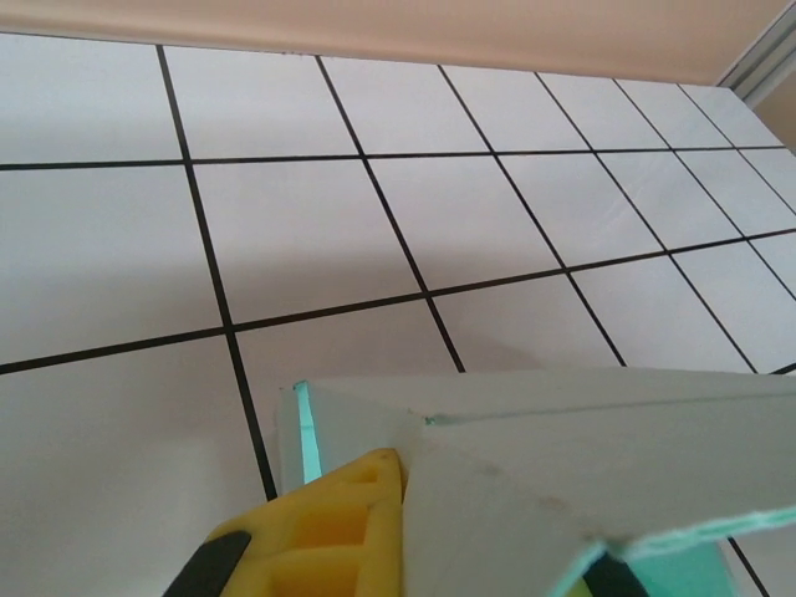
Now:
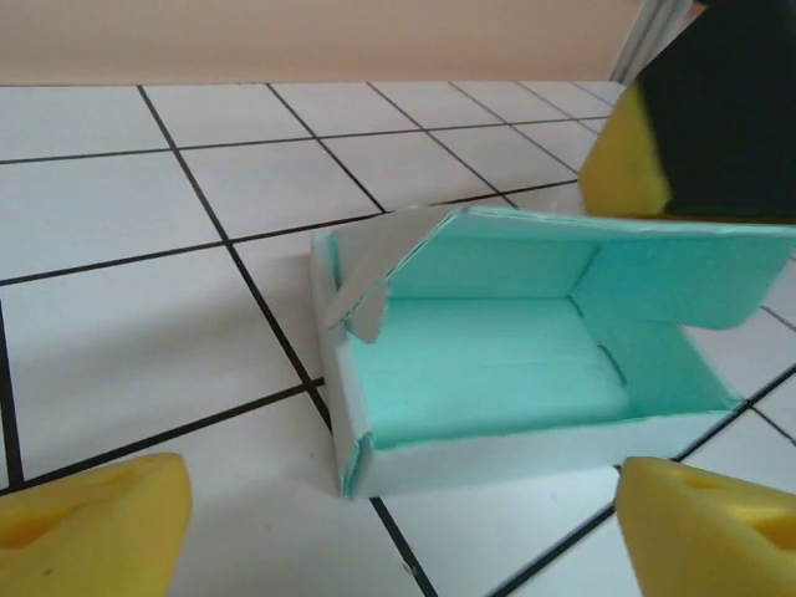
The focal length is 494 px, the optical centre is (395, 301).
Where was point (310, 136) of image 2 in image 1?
[356, 152]
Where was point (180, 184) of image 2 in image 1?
[186, 224]
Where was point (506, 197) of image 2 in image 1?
[572, 276]
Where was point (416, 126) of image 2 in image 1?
[485, 146]
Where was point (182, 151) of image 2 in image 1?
[196, 166]
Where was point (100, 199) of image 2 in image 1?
[82, 243]
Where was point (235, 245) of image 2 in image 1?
[239, 335]
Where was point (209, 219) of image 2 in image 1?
[212, 289]
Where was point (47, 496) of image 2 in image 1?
on the gripper
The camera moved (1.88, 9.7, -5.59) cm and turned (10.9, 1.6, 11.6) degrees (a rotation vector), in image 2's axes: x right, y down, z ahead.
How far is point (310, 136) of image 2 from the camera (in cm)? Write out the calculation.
Match in image 1: (356, 152)
Lens distortion: small
Corrected for the turn = (356, 152) rotated by (-10.9, -1.6, -11.6) degrees = (325, 261)
Disparity in y = 261 − 136 = 125 px
Pixels from centre = 261 − 301 = -40 px
Depth = (focal length × move down − pixels from centre × move ahead) ÷ disparity = (494 × 9.7 − (-40) × (-5.59)) ÷ 125 = (4791.8 − 223.6) ÷ 125 = 4568.2 ÷ 125 = 36.5 cm
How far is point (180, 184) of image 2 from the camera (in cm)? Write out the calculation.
Match in image 1: (186, 224)
Lens distortion: small
Corrected for the turn = (186, 224) rotated by (-10.9, -1.6, -11.6) degrees = (168, 363)
Disparity in y = 363 − 184 = 179 px
Pixels from centre = 363 − 301 = 62 px
Depth = (focal length × move down − pixels from centre × move ahead) ÷ disparity = (494 × 9.7 − 62 × (-5.59)) ÷ 179 = (4791.8 − (-346.58)) ÷ 179 = 5138.38 ÷ 179 = 28.7 cm
